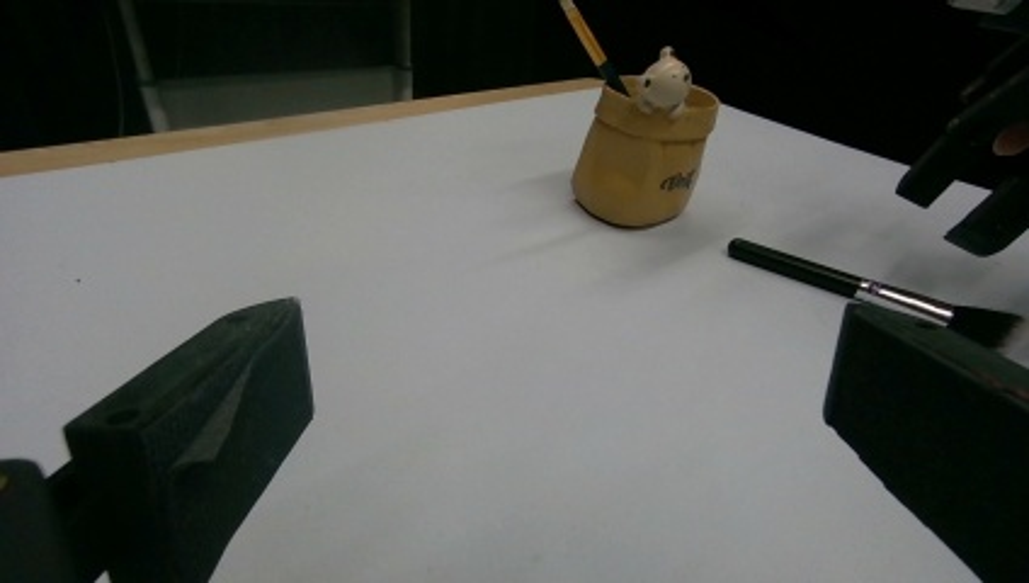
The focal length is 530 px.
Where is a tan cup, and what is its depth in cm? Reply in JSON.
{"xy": [637, 168], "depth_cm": 31.7}
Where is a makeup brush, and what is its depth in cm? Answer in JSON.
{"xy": [988, 326], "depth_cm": 27.2}
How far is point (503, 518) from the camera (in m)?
0.170
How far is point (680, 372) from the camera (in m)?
0.235
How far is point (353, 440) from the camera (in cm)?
18.7
